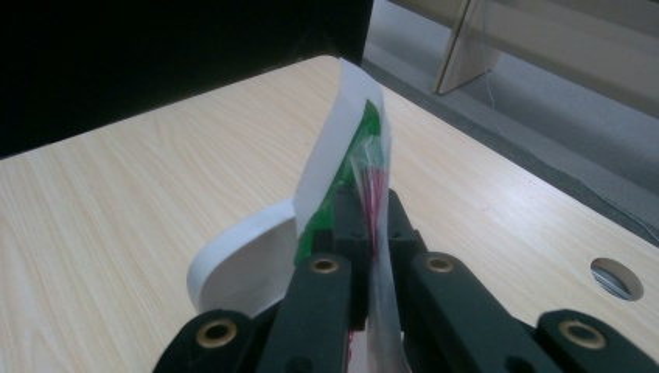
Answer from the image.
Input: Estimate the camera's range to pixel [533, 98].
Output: 6.1 feet.
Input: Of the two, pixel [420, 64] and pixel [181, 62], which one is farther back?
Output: Pixel [420, 64].
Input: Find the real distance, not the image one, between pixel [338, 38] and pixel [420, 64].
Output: 2.7 feet.
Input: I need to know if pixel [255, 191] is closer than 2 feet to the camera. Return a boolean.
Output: True
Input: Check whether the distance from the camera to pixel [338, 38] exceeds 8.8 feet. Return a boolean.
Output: False
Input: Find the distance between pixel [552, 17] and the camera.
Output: 4.2 feet.
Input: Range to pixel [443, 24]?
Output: 5.2 feet.
